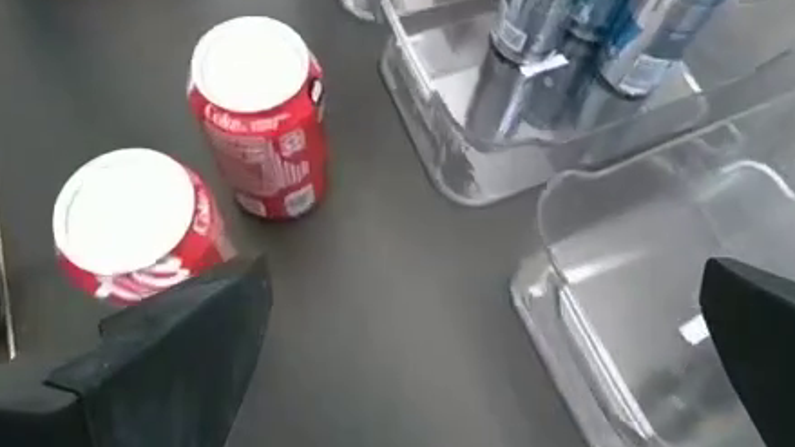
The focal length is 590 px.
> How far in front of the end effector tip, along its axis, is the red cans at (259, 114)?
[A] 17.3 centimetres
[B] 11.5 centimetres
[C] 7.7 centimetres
A
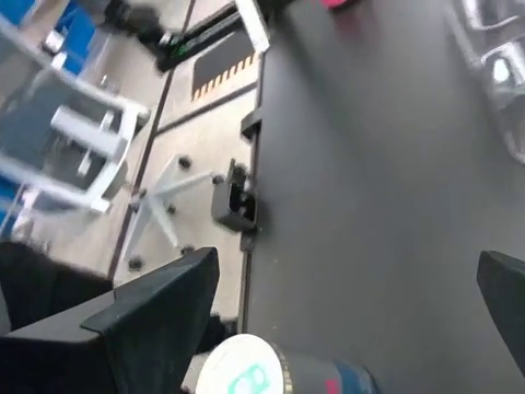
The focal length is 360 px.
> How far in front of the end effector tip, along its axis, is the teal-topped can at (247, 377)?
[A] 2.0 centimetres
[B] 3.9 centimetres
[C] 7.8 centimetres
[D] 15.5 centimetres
B
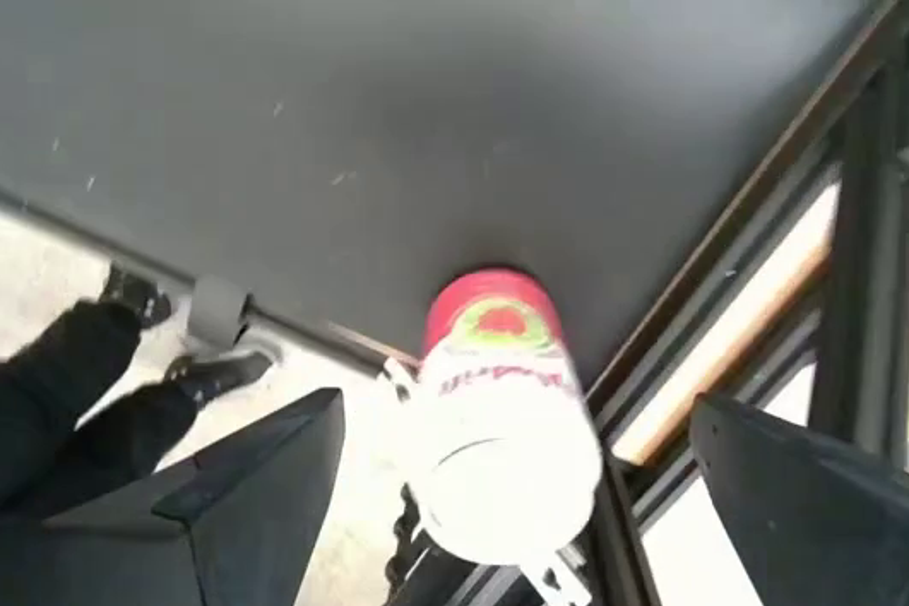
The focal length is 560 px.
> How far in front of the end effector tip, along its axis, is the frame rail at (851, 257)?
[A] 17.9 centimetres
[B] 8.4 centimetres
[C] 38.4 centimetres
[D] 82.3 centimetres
B
